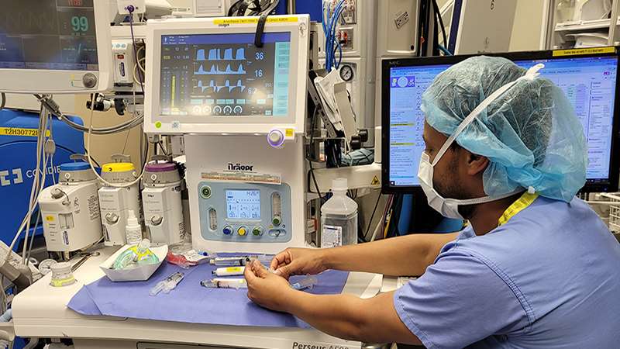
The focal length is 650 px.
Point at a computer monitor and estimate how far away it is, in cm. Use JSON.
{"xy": [226, 75], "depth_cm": 147.9}
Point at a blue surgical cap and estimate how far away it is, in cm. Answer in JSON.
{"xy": [511, 127], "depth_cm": 112.8}
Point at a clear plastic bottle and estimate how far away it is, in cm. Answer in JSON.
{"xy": [339, 217], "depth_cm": 159.7}
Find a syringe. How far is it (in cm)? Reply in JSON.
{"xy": [239, 260], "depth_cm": 152.9}
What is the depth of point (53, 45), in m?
1.454
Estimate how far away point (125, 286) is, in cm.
142.5
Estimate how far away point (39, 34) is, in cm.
145.5
